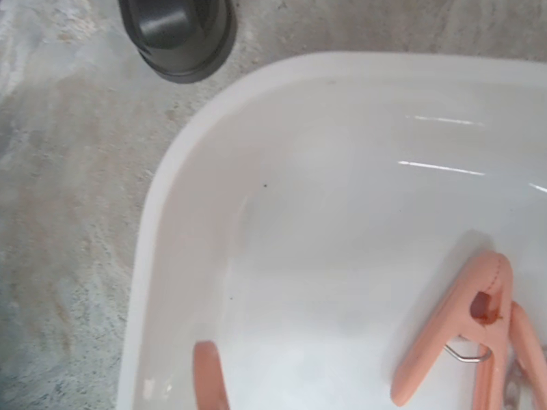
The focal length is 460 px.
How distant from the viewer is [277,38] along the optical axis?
0.18 m

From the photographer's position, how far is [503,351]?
0.17 metres

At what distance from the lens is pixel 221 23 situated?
0.17m

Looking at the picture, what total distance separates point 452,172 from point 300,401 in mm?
99

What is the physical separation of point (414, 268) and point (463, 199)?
2.9cm

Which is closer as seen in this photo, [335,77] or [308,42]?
[335,77]

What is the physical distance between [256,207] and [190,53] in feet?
0.20

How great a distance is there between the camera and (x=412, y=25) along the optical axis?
7.08 inches

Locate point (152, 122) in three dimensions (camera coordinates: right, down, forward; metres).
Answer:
(-0.052, -0.032, 0.188)

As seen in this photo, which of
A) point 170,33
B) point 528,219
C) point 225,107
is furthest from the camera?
point 528,219

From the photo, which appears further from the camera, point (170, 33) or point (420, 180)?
point (420, 180)

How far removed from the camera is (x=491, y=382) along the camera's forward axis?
0.17 meters

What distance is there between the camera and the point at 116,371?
0.19 meters

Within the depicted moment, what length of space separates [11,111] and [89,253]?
7.0 centimetres

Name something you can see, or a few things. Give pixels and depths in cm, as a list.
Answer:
- white tub (152, 251): 12.2 cm
- pink clothespin (206, 393): 9.4 cm

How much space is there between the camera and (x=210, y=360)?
9.7 centimetres

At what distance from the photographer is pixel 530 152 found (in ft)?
0.55

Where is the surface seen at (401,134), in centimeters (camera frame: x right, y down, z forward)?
(4.4, -2.4, 17.0)
